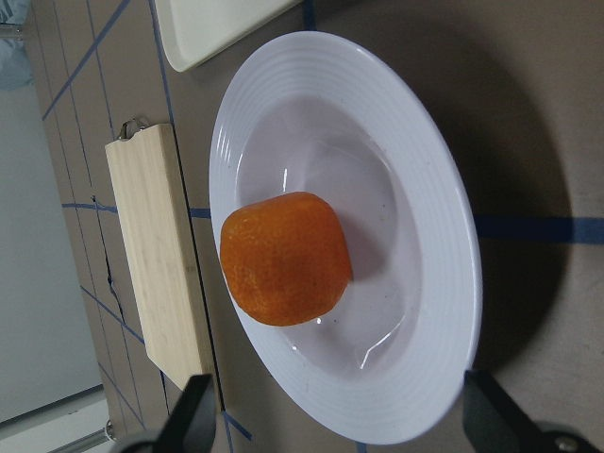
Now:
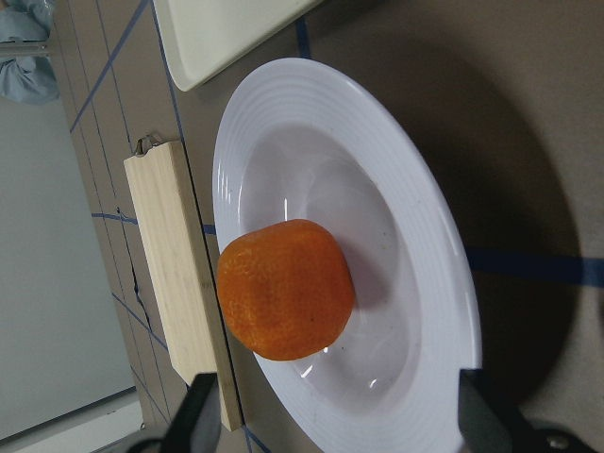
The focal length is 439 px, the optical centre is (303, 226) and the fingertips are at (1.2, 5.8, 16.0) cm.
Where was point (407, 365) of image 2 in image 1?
[402, 329]
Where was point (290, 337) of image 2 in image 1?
[292, 301]
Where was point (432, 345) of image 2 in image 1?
[433, 301]
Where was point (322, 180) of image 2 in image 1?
[323, 155]
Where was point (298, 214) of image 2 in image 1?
[298, 188]
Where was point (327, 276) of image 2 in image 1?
[328, 243]
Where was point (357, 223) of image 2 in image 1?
[356, 195]
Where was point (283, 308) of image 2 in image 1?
[287, 272]
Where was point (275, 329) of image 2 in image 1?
[278, 293]
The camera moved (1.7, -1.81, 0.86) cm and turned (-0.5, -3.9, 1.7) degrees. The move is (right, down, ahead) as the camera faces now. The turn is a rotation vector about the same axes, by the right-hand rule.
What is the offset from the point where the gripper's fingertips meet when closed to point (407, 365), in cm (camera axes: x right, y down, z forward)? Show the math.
Match in image 1: (402, 329)
Lens distortion: small
Corrected for the turn = (402, 329) rotated by (0.5, 3.9, -1.7) degrees = (437, 323)
Shift in y = 323 - 365 = -42 px
Pixels from centre = 323 - 226 = 97 px
Depth = (focal length × move down - pixels from centre × move ahead) / shift = (439 × (-1.81) - 97 × 0.86) / (-42) = (-794.59 - 83.42) / (-42) = -878.01 / (-42) = 20.9 cm
Right of the camera = (x - centre x) × depth / focal length = (407 - 303) × 20.9 / 439 = 5.0 cm
Down from the camera = (y - centre y) × depth / focal length = (365 - 226) × 20.9 / 439 = 6.6 cm
From the fingertips = (right, down, depth) - fingertips = (5.0, 6.6, 20.9) - (1.2, 5.8, 16.0) = (3.8, 0.8, 4.9) cm
Between the fingers? no
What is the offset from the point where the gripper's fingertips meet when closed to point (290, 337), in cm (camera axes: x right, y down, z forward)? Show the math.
Match in image 1: (292, 301)
Lens distortion: small
Corrected for the turn = (292, 301) rotated by (0.5, 3.9, -1.7) degrees = (324, 297)
Shift in y = 297 - 337 = -40 px
Pixels from centre = 297 - 226 = 71 px
Depth = (focal length × move down - pixels from centre × move ahead) / shift = (439 × (-1.81) - 71 × 0.86) / (-40) = (-794.59 - 61.06) / (-40) = -855.65 / (-40) = 21.4 cm
Right of the camera = (x - centre x) × depth / focal length = (290 - 303) × 21.4 / 439 = -0.6 cm
Down from the camera = (y - centre y) × depth / focal length = (337 - 226) × 21.4 / 439 = 5.4 cm
From the fingertips = (right, down, depth) - fingertips = (-0.6, 5.4, 21.4) - (1.2, 5.8, 16.0) = (-1.8, -0.4, 5.4) cm
Between the fingers? no
